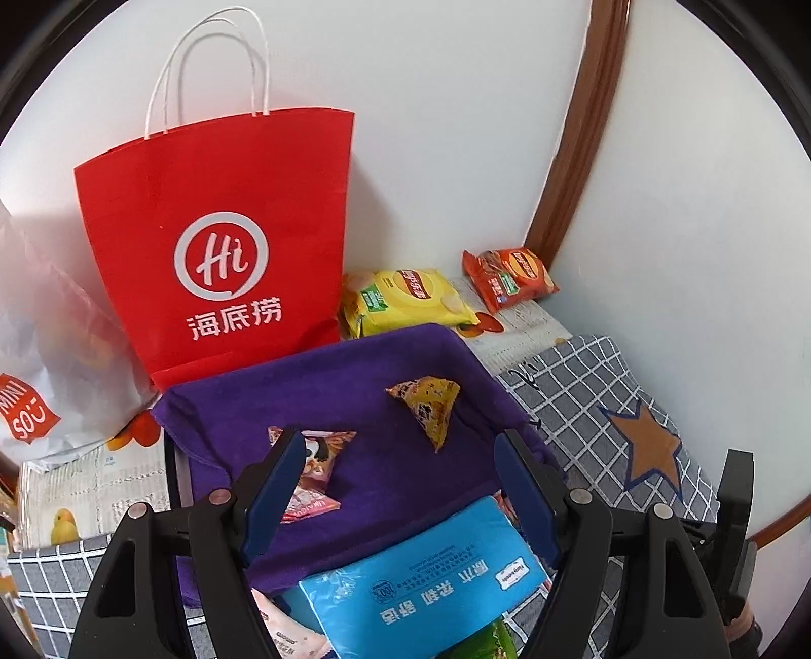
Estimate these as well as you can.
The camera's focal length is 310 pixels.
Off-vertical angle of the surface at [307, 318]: 1 degree
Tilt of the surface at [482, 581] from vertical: 84 degrees
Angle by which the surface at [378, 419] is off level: 2 degrees
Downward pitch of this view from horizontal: 38 degrees
